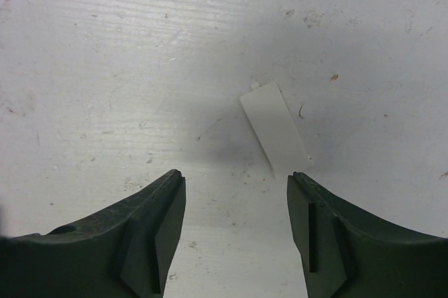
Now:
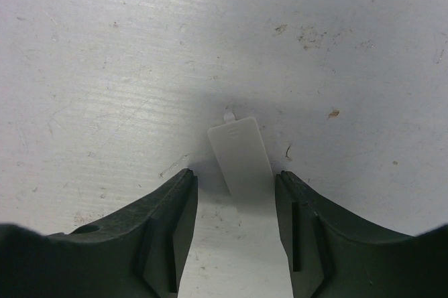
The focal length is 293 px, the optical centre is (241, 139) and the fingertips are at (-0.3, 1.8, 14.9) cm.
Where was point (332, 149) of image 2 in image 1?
[335, 106]
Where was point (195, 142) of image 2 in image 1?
[226, 107]
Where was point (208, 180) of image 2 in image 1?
[239, 139]
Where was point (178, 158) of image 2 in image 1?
[212, 122]
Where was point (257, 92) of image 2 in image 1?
[275, 63]
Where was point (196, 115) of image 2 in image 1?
[227, 84]
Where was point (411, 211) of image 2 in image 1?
[402, 158]
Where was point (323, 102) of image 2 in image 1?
[325, 68]
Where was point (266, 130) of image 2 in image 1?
[283, 94]
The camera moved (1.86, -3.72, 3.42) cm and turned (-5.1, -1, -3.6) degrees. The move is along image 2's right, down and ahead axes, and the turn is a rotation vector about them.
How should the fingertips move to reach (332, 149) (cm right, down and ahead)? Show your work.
Match in image 1: (335, 106)
Lens distortion: small
Without the rotation = (335, 106) rotated by (5.1, 1, 3.6) degrees = (345, 85)
Parallax in y = 85 − 149 = -64 px
Pixels from centre = 85 − 139 = -54 px
Depth = (focal length × move down − pixels from centre × move ahead) / parallax = (293 × (-3.72) − (-54) × 3.42) / (-64) = (-1089.96 − (-184.68)) / (-64) = -905.28 / (-64) = 14.1 cm
Right of the camera = (x − centre x) × depth / focal length = (332 − 241) × 14.1 / 293 = 4.4 cm
Down from the camera = (y − centre y) × depth / focal length = (149 − 139) × 14.1 / 293 = 0.5 cm
Offset = (right, down, depth) − fingertips = (4.4, 0.5, 14.1) − (-0.3, 1.8, 14.9) = (4.7, -1.3, -0.8) cm
Would the fingertips close on that exact spot? maybe
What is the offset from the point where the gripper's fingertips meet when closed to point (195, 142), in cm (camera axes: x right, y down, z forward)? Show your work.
Match in image 1: (226, 107)
Lens distortion: small
Without the rotation = (226, 107) rotated by (5.1, 1, 3.6) degrees = (234, 80)
Parallax in y = 80 − 142 = -62 px
Pixels from centre = 80 − 139 = -59 px
Depth = (focal length × move down − pixels from centre × move ahead) / parallax = (293 × (-3.72) − (-59) × 3.42) / (-62) = (-1089.96 − (-201.78)) / (-62) = -888.18 / (-62) = 14.3 cm
Right of the camera = (x − centre x) × depth / focal length = (195 − 241) × 14.3 / 293 = -2.2 cm
Down from the camera = (y − centre y) × depth / focal length = (142 − 139) × 14.3 / 293 = 0.1 cm
Offset = (right, down, depth) − fingertips = (-2.2, 0.1, 14.3) − (-0.3, 1.8, 14.9) = (-1.9, -1.7, -0.6) cm
Would the fingertips close on that exact spot? maybe
